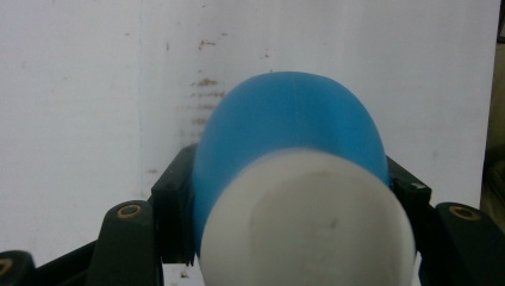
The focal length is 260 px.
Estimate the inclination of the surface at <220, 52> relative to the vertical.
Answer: 90 deg
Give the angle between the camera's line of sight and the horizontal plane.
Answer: 84 deg
